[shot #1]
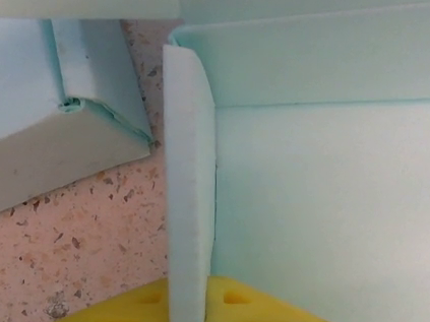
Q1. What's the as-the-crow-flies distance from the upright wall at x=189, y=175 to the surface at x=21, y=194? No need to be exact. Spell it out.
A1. Sixty-nine millimetres

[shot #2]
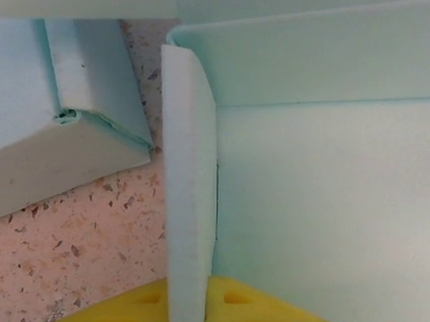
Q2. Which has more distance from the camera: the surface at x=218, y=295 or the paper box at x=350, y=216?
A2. The paper box at x=350, y=216

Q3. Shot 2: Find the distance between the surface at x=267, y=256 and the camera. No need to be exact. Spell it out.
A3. One hundred three millimetres

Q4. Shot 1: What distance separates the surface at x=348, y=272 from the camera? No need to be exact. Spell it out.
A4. One hundred millimetres

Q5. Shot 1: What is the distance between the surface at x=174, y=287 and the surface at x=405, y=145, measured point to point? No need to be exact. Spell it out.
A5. Sixty-nine millimetres

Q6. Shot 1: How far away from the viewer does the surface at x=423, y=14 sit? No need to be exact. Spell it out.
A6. Seventy-two millimetres

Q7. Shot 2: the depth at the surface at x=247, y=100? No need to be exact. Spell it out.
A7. One hundred five millimetres

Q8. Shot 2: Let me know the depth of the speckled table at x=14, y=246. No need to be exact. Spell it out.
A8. One hundred twenty millimetres

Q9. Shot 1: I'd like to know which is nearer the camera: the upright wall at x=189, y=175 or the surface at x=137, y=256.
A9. The upright wall at x=189, y=175

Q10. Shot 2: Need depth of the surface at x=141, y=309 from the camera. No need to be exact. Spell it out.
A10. Seventy-three millimetres

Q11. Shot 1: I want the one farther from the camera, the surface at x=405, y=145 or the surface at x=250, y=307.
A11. The surface at x=405, y=145

